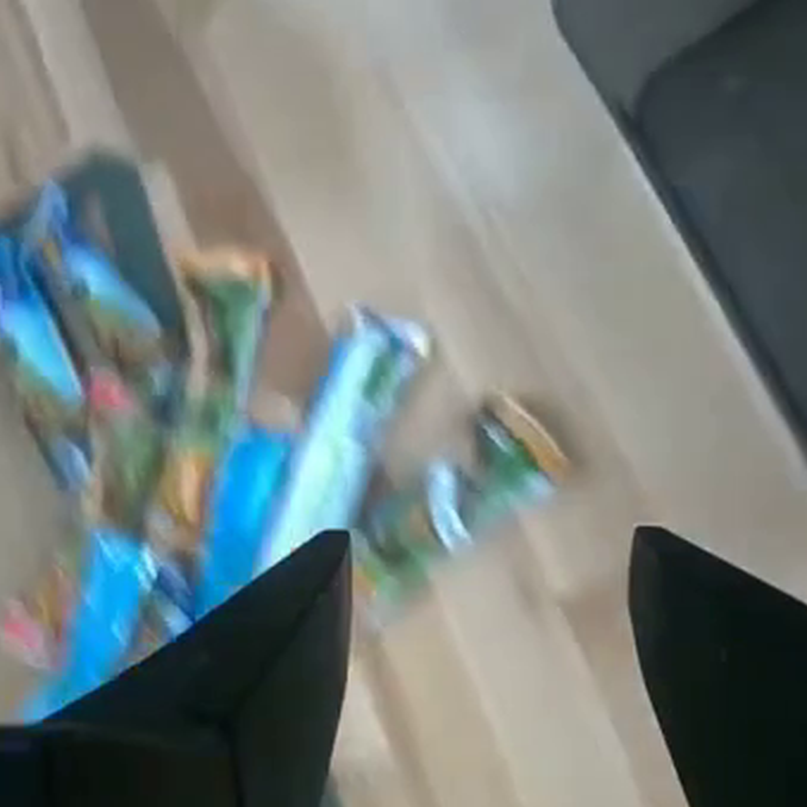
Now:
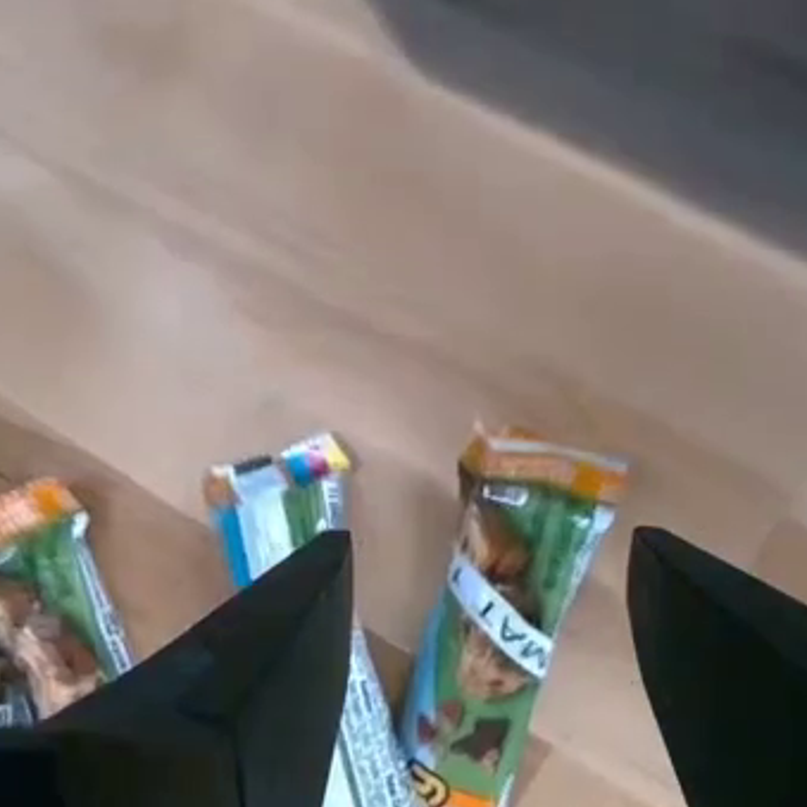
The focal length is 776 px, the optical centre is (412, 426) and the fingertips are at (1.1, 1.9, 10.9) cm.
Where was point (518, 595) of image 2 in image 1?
[464, 494]
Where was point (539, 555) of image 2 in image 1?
[490, 480]
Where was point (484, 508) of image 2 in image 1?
[481, 433]
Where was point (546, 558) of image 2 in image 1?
[493, 484]
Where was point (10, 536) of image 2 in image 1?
[227, 277]
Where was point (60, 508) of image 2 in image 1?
[260, 277]
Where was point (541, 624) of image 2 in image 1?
[467, 523]
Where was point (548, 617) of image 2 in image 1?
[475, 522]
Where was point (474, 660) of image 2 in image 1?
[418, 518]
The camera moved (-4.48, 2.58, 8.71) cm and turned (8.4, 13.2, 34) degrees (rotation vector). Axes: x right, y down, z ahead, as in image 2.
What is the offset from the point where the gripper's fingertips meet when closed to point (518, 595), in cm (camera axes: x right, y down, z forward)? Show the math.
Same point in image 1: (464, 494)
Lens distortion: small
With the camera's turn undone = (464, 494) rotated by (-8.4, -13.2, -34) degrees = (357, 616)
Shift in x = 357 - 518 = -161 px
Pixels from centre = 357 - 412 = -55 px
Depth = (focal length * move right - pixels from centre * move ahead) / shift = (776 * (-4.48) - (-55) * 8.71) / (-161) = (-3476.48 - (-479.05)) / (-161) = -2997.43 / (-161) = 18.6 cm
Right of the camera = (x - centre x) * depth / focal length = (518 - 412) * 18.6 / 776 = 2.5 cm
Down from the camera = (y - centre y) * depth / focal length = (595 - 426) * 18.6 / 776 = 4.1 cm
From the fingertips = (right, down, depth) - fingertips = (2.5, 4.1, 18.6) - (1.1, 1.9, 10.9) = (1.4, 2.2, 7.7) cm
If I closed now, would that point be between the fingertips? no
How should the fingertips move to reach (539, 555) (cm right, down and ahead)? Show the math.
Same point in image 1: (490, 480)
Lens distortion: small
With the camera's turn undone = (490, 480) rotated by (-8.4, -13.2, -34) degrees = (371, 588)
Shift in x = 371 - 539 = -168 px
Pixels from centre = 371 - 412 = -41 px
Depth = (focal length * move right - pixels from centre * move ahead) / shift = (776 * (-4.48) - (-41) * 8.71) / (-168) = (-3476.48 - (-357.11)) / (-168) = -3119.37 / (-168) = 18.6 cm
Right of the camera = (x - centre x) * depth / focal length = (539 - 412) * 18.6 / 776 = 3.0 cm
Down from the camera = (y - centre y) * depth / focal length = (555 - 426) * 18.6 / 776 = 3.1 cm
From the fingertips = (right, down, depth) - fingertips = (3.0, 3.1, 18.6) - (1.1, 1.9, 10.9) = (1.9, 1.2, 7.7) cm
If I closed now, would that point be between the fingertips? no
